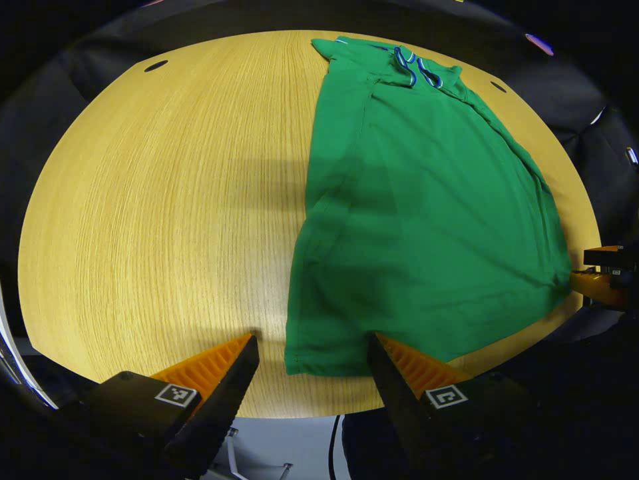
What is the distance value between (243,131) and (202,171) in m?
0.050

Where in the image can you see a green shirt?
(431, 227)

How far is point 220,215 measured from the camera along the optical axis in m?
0.139

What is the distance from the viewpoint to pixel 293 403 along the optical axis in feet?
0.397

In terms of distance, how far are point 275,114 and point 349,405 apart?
0.283 m

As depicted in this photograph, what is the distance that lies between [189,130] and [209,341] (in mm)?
202

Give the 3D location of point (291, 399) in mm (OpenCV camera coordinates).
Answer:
(-23, 141, 122)

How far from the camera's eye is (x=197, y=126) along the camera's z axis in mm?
145

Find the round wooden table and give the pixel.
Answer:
(164, 200)

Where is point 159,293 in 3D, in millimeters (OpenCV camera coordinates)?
(-123, 45, 125)

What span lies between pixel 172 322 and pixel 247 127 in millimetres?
186

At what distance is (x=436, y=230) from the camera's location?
147 mm

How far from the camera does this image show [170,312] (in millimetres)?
124

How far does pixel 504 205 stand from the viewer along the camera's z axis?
145 mm

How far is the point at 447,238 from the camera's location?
0.480 ft

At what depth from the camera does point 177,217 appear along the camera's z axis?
0.441 feet
